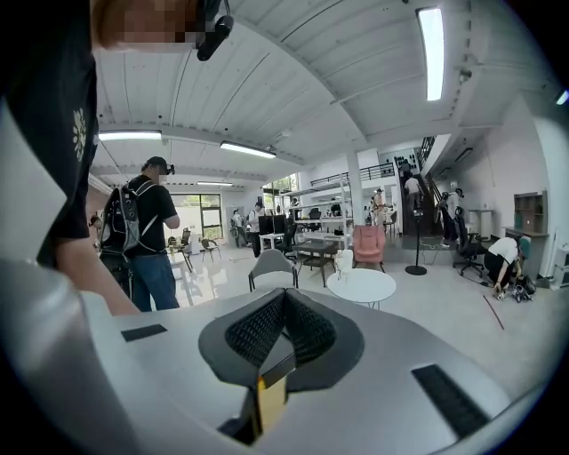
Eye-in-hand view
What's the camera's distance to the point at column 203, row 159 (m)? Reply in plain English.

That's 3.19 metres.

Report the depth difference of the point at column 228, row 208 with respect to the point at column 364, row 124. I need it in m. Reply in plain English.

Roughly 2.79 metres farther from the camera.

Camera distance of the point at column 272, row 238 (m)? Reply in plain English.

3.19 metres.

